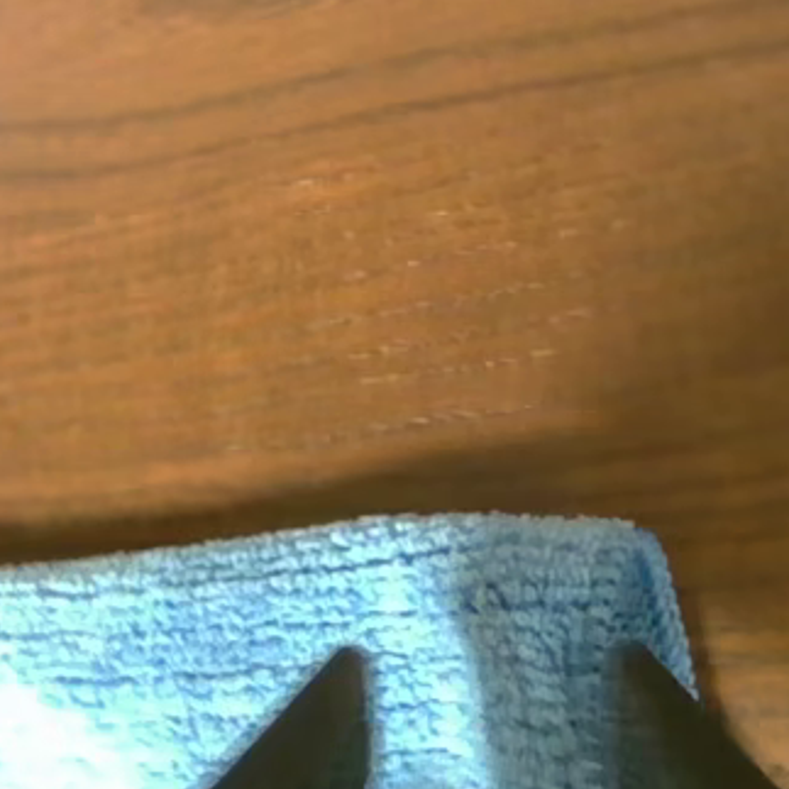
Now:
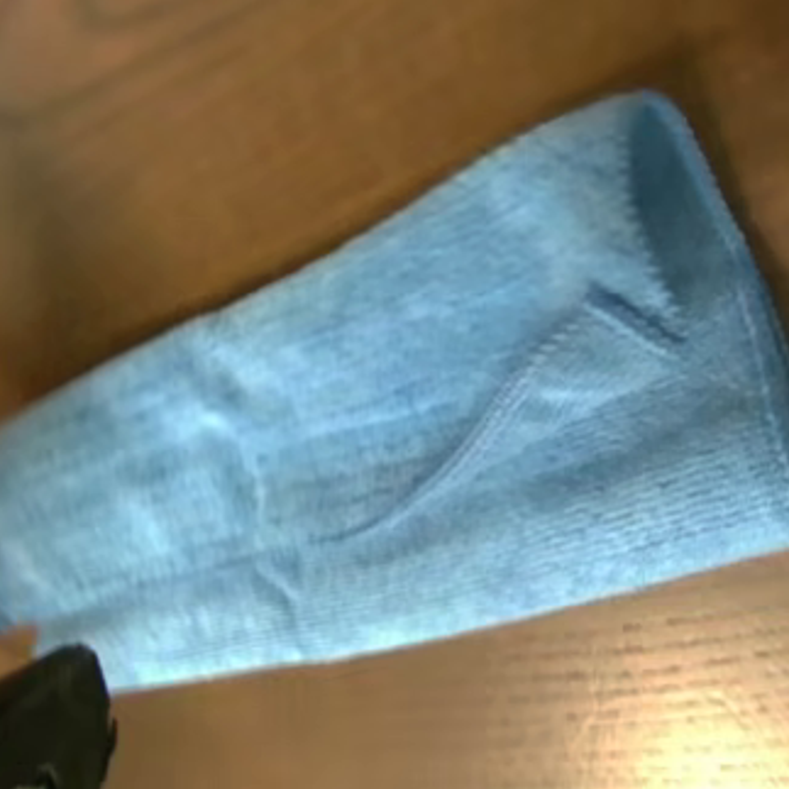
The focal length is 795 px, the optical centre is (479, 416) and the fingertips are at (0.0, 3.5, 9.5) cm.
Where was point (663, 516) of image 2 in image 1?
out of view
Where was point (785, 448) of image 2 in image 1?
out of view
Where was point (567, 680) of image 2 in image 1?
out of view
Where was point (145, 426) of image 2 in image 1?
out of view
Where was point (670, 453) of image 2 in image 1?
out of view
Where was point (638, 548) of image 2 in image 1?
out of view
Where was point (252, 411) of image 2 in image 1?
out of view
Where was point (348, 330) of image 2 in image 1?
[116, 696]
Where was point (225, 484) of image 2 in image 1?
out of view
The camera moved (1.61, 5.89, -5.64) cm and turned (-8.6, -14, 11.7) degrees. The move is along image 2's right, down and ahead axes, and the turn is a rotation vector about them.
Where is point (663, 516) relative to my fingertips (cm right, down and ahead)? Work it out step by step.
In image 1: out of view, so can't triangulate
Depth by eye ≈ 16.8 cm
Right of the camera = (x − centre x) × depth ÷ focal length = (663 − 479) × 16.8 ÷ 795 = 3.9 cm
Down from the camera = (y − centre y) × depth ÷ focal length = (516 − 416) × 16.8 ÷ 795 = 2.1 cm
From the fingertips = (right, down, depth) − fingertips = (3.9, 2.1, 16.8) − (0.0, 3.5, 9.5) = (3.9, -1.4, 7.3) cm
Would closing now pinch that exact spot? no
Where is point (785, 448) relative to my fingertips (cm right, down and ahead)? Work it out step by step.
In image 1: out of view, so can't triangulate
Depth by eye ≈ 15.6 cm
Right of the camera = (x − centre x) × depth ÷ focal length = (785 − 479) × 15.6 ÷ 795 = 6.0 cm
Down from the camera = (y − centre y) × depth ÷ focal length = (448 − 416) × 15.6 ÷ 795 = 0.6 cm
From the fingertips = (right, down, depth) − fingertips = (6.0, 0.6, 15.6) − (0.0, 3.5, 9.5) = (6.0, -2.9, 6.1) cm
Would closing now pinch that exact spot? no
